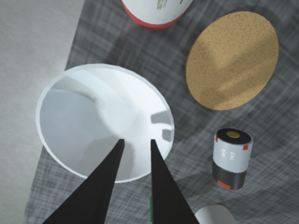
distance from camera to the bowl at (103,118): 125 millimetres
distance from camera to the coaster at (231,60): 108 millimetres
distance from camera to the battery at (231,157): 116 millimetres
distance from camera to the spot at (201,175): 165 millimetres
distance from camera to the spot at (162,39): 103 millimetres
